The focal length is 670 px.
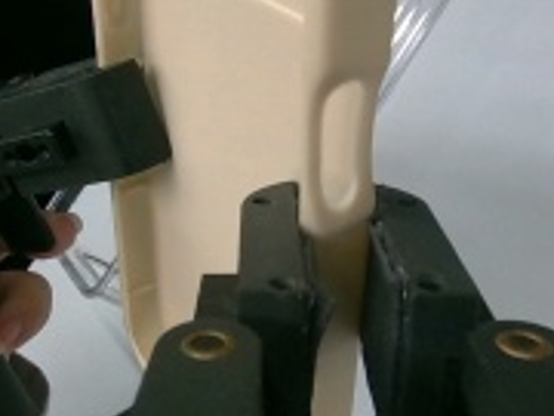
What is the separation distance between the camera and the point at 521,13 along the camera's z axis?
0.934 feet

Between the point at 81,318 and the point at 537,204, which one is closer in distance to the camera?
the point at 537,204

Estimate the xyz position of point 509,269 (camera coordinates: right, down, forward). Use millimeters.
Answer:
(80, 21, 231)

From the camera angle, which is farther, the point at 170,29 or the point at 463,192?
the point at 463,192

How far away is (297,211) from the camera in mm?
86

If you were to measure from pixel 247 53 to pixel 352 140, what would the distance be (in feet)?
0.094

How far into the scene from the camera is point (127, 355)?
371 mm

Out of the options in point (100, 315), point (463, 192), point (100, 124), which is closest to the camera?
point (100, 124)

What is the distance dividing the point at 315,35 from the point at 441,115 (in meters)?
0.229

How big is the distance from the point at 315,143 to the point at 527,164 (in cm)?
19.0

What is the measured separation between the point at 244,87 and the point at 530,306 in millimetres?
156

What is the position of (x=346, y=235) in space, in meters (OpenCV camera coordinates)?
(0.009, 0.003, 0.084)

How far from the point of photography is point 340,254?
8.6 centimetres

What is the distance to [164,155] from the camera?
0.134 metres

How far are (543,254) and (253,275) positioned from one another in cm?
17.9

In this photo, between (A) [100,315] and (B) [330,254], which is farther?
(A) [100,315]

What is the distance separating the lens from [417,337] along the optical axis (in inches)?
2.83

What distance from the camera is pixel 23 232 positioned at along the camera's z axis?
20.0 cm

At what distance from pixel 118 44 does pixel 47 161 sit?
0.036m

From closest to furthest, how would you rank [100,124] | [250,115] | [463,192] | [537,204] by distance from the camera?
1. [250,115]
2. [100,124]
3. [537,204]
4. [463,192]

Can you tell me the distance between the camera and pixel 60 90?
0.145 meters

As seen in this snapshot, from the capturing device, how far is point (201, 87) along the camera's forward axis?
4.40 inches

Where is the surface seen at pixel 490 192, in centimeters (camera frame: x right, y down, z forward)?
(8.0, -0.6, 25.2)
